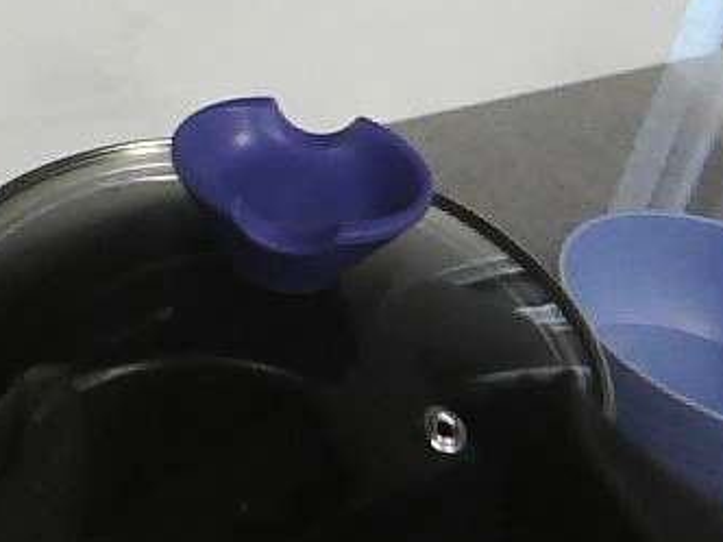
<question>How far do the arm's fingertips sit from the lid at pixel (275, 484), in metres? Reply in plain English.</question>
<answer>0.110 m from the fingertips.</answer>
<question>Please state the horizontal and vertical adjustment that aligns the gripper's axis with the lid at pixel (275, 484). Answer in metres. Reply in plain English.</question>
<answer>Shift 0.004 m left and 0.071 m down.</answer>
